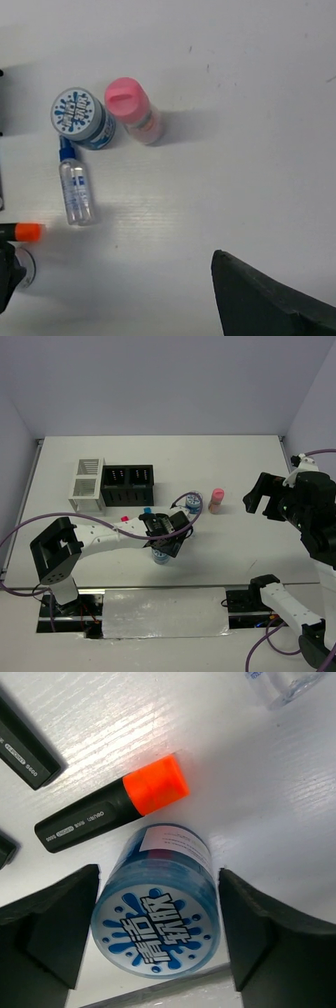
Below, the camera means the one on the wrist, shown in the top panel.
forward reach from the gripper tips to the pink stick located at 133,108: 0.234 metres
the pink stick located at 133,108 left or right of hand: right
